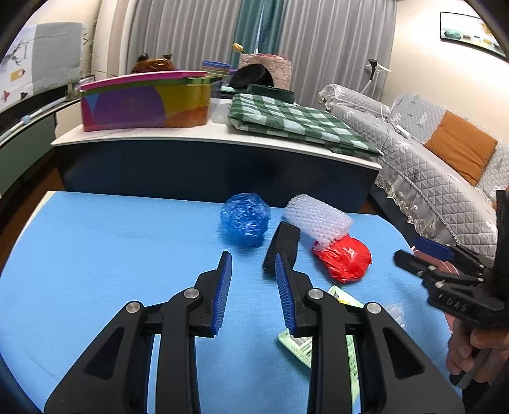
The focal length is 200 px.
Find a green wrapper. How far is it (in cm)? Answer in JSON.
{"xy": [302, 348], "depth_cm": 13.3}
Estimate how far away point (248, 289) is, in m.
0.20
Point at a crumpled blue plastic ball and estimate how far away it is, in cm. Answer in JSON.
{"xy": [246, 219], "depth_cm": 21.8}
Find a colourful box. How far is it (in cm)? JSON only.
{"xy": [146, 102], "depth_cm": 22.0}
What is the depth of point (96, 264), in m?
0.17
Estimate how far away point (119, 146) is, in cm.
22.3
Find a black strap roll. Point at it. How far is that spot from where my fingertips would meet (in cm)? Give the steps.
Where the fingertips would meet: at (254, 258), depth ~ 13.1 cm
Black strap roll: at (282, 244), depth ~ 19.9 cm
Ahead = object depth - fingertip depth = 19.9 - 13.1 = 6.8 cm
Right of the fingertips ~ 2.9 cm
Down from the fingertips ~ 0.3 cm
Distance = sqrt(ahead**2 + right**2 + down**2) = sqrt(6.8**2 + 2.9**2 + 0.3**2) = 7.4 cm
